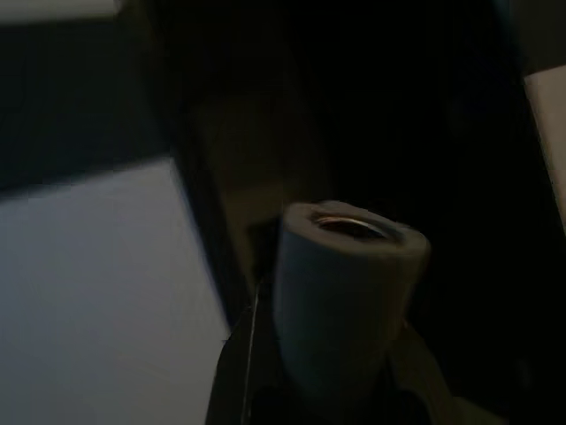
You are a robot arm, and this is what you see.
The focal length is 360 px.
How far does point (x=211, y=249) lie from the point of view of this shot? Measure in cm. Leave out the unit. 48
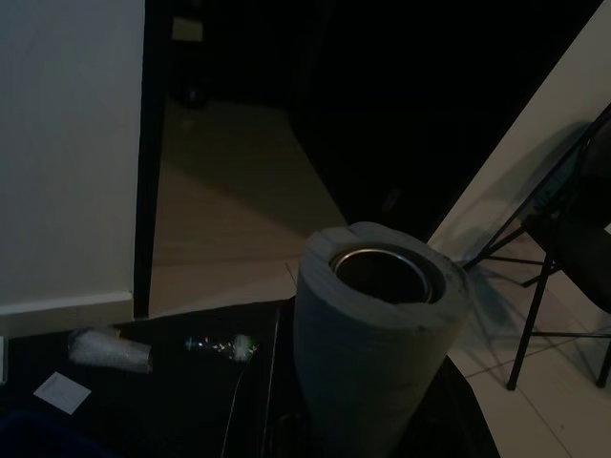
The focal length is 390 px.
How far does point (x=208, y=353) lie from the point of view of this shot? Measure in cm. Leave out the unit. 82
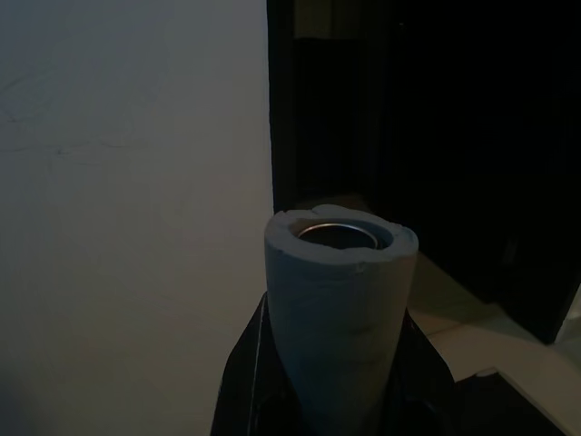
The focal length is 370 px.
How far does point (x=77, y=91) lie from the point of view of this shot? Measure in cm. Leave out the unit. 35
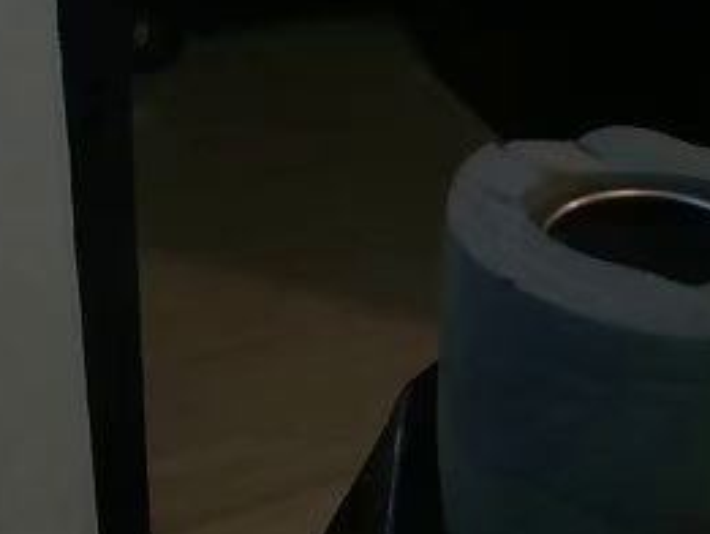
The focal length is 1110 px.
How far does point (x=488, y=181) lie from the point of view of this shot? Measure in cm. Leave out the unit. 7
